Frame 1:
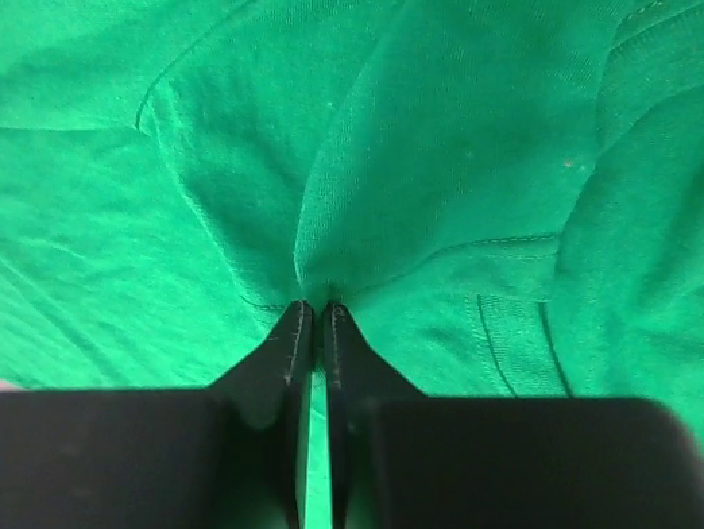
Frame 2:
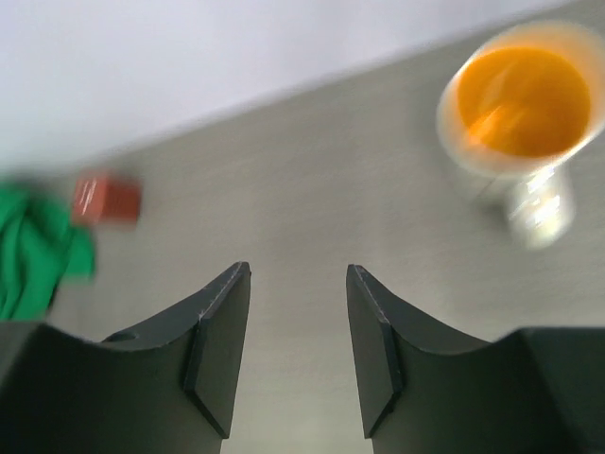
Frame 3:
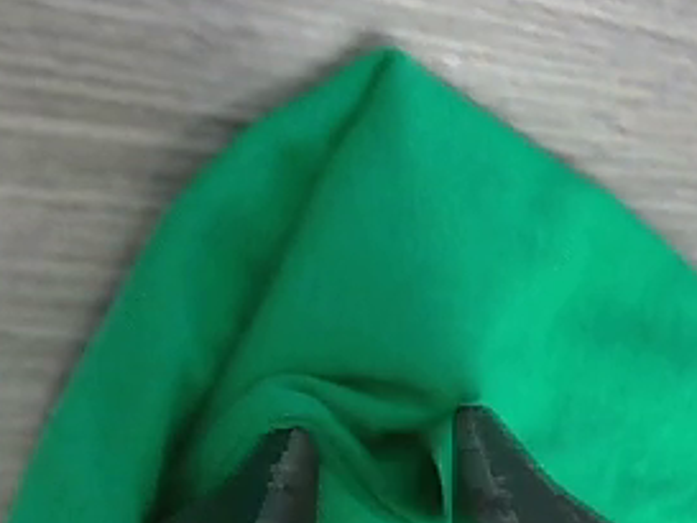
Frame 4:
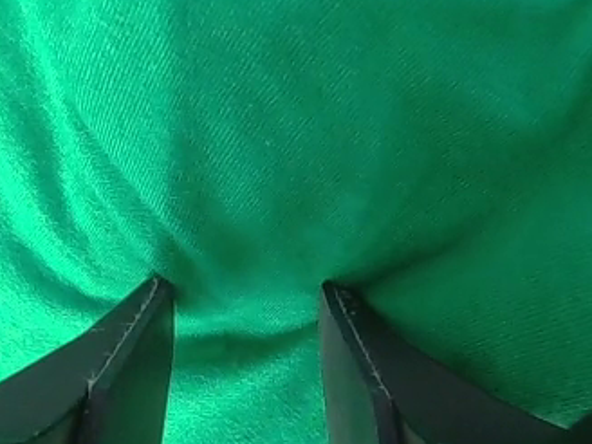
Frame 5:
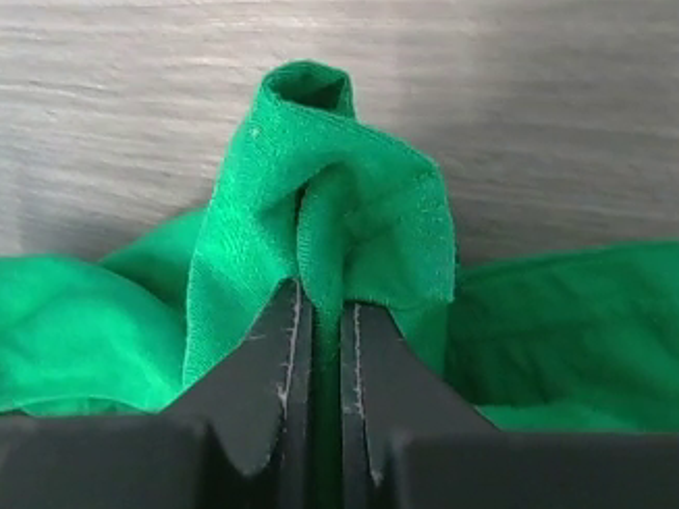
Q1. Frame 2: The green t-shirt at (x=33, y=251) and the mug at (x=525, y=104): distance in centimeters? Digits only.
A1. 61.5

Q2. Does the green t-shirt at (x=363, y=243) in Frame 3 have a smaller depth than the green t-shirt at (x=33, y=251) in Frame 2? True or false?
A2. True

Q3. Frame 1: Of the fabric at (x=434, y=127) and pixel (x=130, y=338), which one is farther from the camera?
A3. pixel (x=130, y=338)

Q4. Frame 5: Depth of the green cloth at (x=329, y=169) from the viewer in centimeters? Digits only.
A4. 13.1

